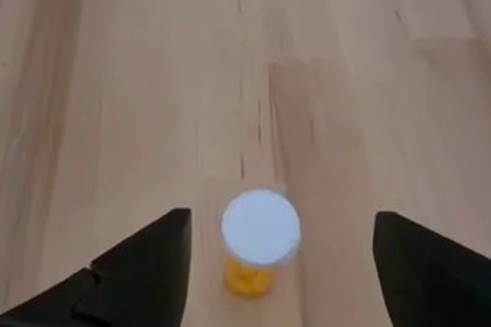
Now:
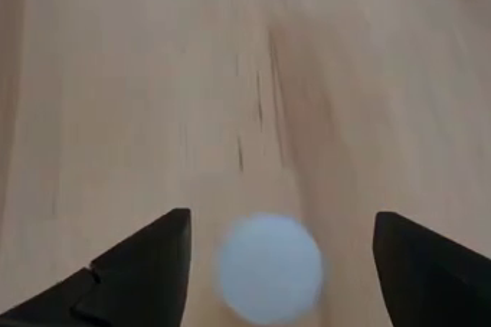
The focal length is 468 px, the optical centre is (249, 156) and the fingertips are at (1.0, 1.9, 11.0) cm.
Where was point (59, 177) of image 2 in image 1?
[96, 178]
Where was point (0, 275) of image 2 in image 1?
[44, 260]
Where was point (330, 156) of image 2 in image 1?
[315, 171]
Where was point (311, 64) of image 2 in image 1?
[302, 98]
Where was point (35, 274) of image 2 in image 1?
[71, 258]
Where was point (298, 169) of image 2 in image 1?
[289, 180]
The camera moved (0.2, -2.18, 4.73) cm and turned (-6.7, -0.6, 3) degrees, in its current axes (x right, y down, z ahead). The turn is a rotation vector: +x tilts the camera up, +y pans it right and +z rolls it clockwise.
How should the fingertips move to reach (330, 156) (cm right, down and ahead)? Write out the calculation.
Same point in image 1: (315, 171)
Lens distortion: small
With the camera's turn undone = (315, 171) rotated by (6.7, 0.6, -3) degrees = (320, 113)
Parallax in y = 113 − 156 = -43 px
Pixels from centre = 113 − 156 = -43 px
Depth = (focal length × move down − pixels from centre × move ahead) / parallax = (468 × (-2.18) − (-43) × 4.73) / (-43) = (-1020.24 − (-203.39)) / (-43) = -816.85 / (-43) = 19.0 cm
Right of the camera = (x − centre x) × depth / focal length = (330 − 249) × 19.0 / 468 = 3.3 cm
Down from the camera = (y − centre y) × depth / focal length = (156 − 156) × 19.0 / 468 = 0.0 cm
Offset = (right, down, depth) − fingertips = (3.3, 0.0, 19.0) − (1.0, 1.9, 11.0) = (2.3, -1.9, 8.0) cm
Would the fingertips close on that exact spot? no
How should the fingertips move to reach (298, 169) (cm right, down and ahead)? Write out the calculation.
Same point in image 1: (289, 180)
Lens distortion: small
With the camera's turn undone = (289, 180) rotated by (6.7, 0.6, -3) degrees = (294, 123)
Parallax in y = 123 − 169 = -46 px
Pixels from centre = 123 − 156 = -33 px
Depth = (focal length × move down − pixels from centre × move ahead) / parallax = (468 × (-2.18) − (-33) × 4.73) / (-46) = (-1020.24 − (-156.09)) / (-46) = -864.15 / (-46) = 18.8 cm
Right of the camera = (x − centre x) × depth / focal length = (298 − 249) × 18.8 / 468 = 2.0 cm
Down from the camera = (y − centre y) × depth / focal length = (169 − 156) × 18.8 / 468 = 0.5 cm
Offset = (right, down, depth) − fingertips = (2.0, 0.5, 18.8) − (1.0, 1.9, 11.0) = (1.0, -1.4, 7.8) cm
Would the fingertips close on that exact spot? no
